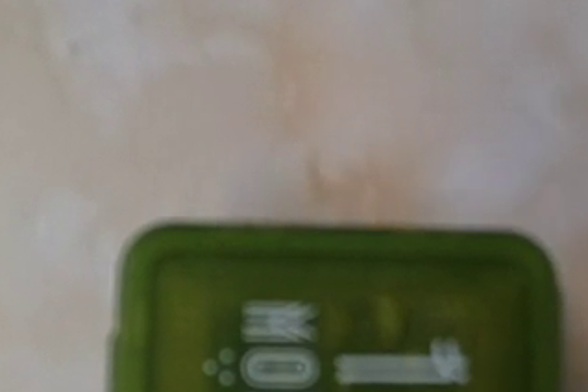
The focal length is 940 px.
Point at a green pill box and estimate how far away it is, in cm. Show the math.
Position in the image: (320, 383)
Edge pixels: (113, 382), (561, 382)
Apparent span = 561 − 113 = 448 px
Physical span ≈ 4.0 cm
Distance = focal length × physical span ÷ apparent span = 940 × 4.0 ÷ 448 = 8.4 cm
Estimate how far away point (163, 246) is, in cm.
8.3
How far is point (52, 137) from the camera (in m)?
0.109
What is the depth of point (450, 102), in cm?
11.5
